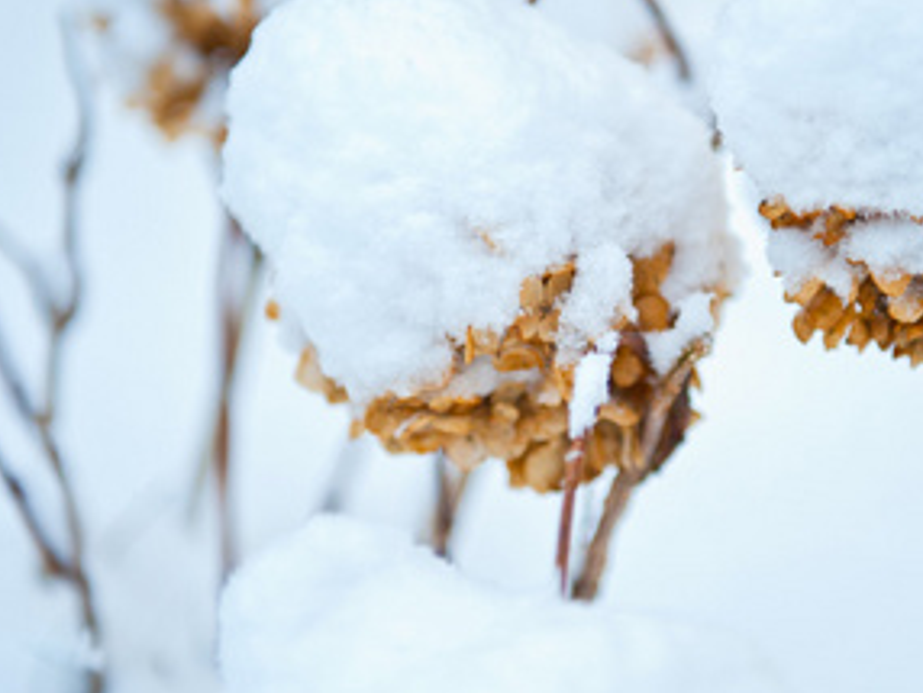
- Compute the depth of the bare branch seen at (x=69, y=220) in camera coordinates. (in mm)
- 546 mm
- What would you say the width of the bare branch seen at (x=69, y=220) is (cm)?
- 0.5 cm
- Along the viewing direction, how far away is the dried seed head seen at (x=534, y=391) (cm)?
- 44.7 cm
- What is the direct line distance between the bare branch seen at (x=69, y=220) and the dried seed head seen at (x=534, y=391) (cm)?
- 17.8 cm
